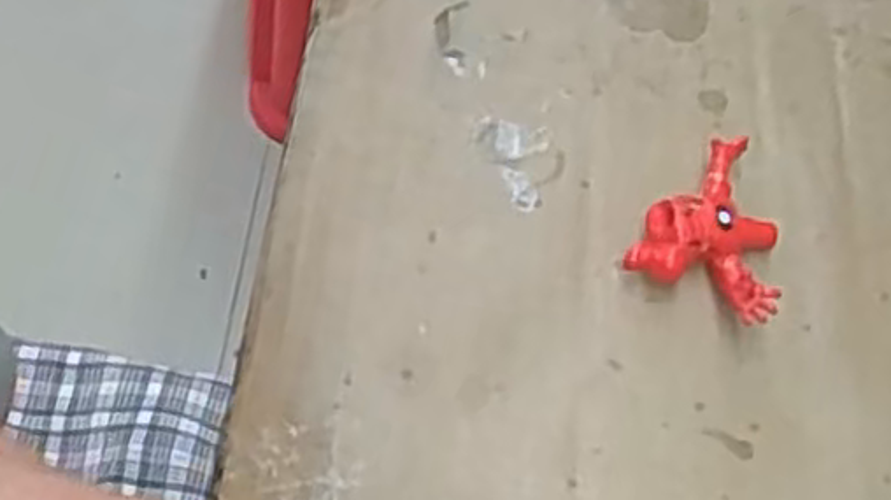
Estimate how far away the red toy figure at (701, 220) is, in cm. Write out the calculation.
Edges: (745, 137), (745, 325)
Real size ≈ 4.6 cm
Apparent size = 325 − 137 = 188 px
Focal length ≈ 1200 px
Distance from the camera = focal length × real size / apparent size = 1200 × 4.6 / 188 = 29.4 cm
